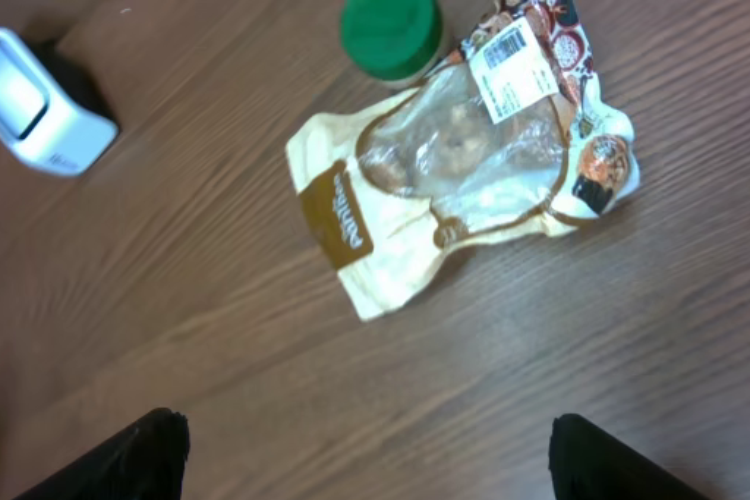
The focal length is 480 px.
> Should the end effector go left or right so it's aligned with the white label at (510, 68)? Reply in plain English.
From the hand's current position, the white label at (510, 68) is to the right.
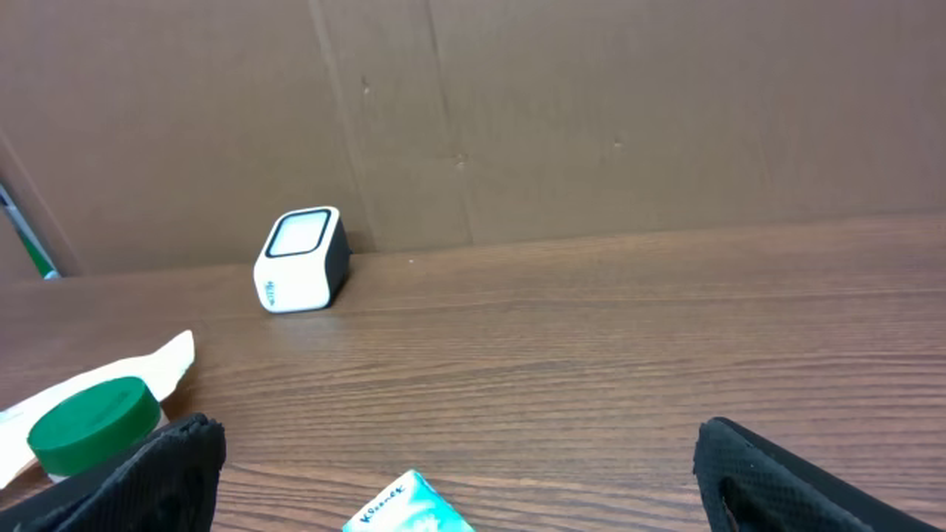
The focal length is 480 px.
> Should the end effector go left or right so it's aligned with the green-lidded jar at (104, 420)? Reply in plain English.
From the hand's current position, the green-lidded jar at (104, 420) is to the left.
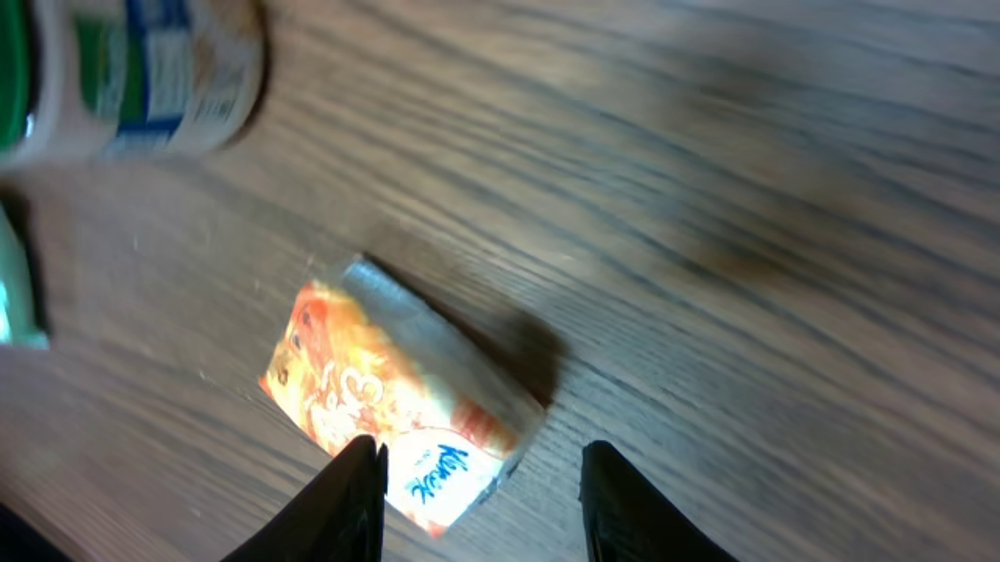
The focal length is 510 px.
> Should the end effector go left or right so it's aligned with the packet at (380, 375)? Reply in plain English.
From the hand's current position, the packet at (380, 375) is to the left.
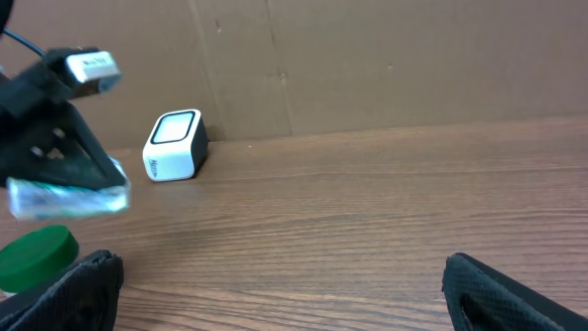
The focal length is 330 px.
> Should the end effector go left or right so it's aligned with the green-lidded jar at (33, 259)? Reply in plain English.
From the hand's current position, the green-lidded jar at (33, 259) is to the left.
